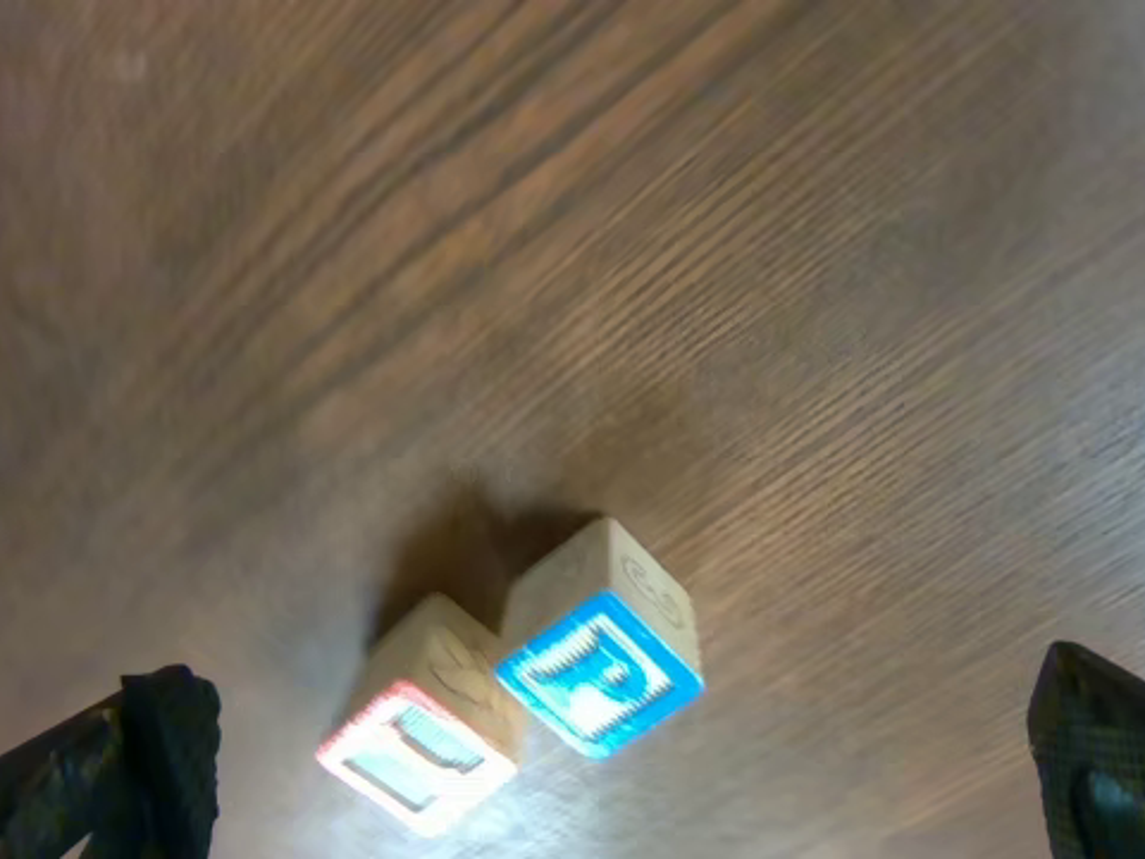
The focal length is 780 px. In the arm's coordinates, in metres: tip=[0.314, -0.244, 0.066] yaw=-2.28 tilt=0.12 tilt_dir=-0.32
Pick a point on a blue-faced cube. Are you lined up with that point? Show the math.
Blue-faced cube: at (602, 671)
Going straight down, the gripper lands at: (612, 473)
Error right in the picture ≈ -0.001 m
Error up in the picture ≈ -0.028 m
Picture right, in the arm's axes = (cos(yaw), sin(yaw)) = (cos(-2.28), sin(-2.28)) = (-0.651, -0.759)
Picture up, in the arm's axes = (-sin(yaw), cos(yaw)) = (0.759, -0.651)
Move = error right × picture right + error up × picture up = -0.001 × (-0.651, -0.759) + (-0.028) × (0.759, -0.651) = (-0.021, 0.019) m
Goal = tip + move = (0.314, -0.244) + (-0.021, 0.019) = (0.293, -0.225) m
Length of the move = √((-0.021)² + 0.019²) = 0.028 m
Lined up (within 0.02 m)? 0.028 ≥ 0.02, so no
